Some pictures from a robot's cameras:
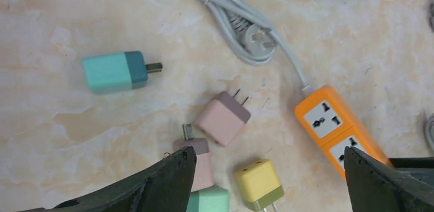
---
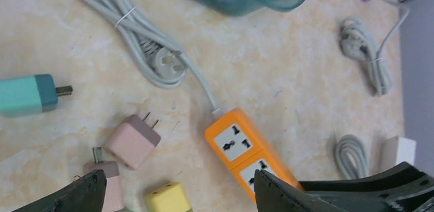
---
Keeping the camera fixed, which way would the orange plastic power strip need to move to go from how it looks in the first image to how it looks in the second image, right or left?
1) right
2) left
2
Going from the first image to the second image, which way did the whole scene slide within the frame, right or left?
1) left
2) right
1
